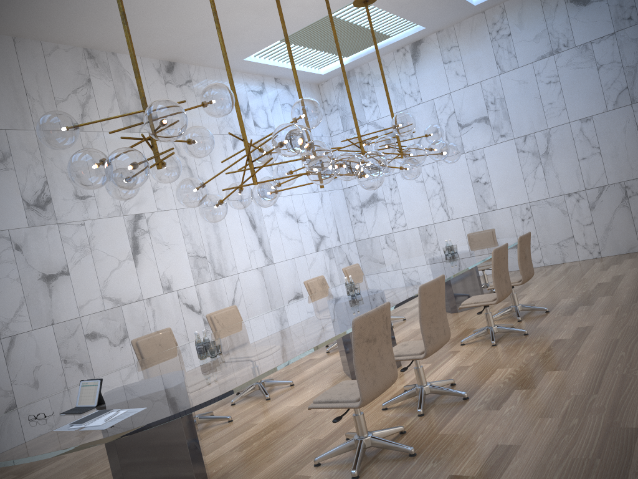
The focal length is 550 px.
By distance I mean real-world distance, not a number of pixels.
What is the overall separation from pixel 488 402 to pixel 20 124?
6.43 meters

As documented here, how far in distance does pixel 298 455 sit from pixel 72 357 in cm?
417

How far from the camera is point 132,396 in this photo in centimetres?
350

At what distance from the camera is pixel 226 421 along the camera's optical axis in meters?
5.41

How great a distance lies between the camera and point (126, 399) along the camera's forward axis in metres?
3.45

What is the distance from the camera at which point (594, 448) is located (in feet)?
10.4

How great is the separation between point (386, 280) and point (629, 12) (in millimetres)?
6611

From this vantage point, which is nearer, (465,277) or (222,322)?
(222,322)

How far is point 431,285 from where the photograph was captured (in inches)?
173

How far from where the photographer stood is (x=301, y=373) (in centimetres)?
663

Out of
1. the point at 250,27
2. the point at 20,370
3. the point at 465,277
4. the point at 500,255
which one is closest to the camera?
the point at 500,255

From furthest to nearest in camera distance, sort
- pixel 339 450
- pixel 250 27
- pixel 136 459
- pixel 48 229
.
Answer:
pixel 250 27, pixel 48 229, pixel 339 450, pixel 136 459

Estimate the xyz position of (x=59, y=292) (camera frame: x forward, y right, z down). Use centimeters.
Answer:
(704, -331, 67)

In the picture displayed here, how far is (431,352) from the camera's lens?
14.3 ft

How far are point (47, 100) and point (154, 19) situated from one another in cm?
183

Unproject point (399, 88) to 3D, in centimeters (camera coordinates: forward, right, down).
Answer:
(1174, 170, -320)

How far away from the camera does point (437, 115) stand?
11.3 m

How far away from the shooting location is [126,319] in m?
7.72

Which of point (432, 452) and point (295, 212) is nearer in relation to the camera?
point (432, 452)

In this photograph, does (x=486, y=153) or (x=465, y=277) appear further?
(x=486, y=153)

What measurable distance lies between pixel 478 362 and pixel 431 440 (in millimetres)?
1753

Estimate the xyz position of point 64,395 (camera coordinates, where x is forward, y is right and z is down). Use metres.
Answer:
(4.10, -1.89, 1.16)

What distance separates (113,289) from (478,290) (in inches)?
205
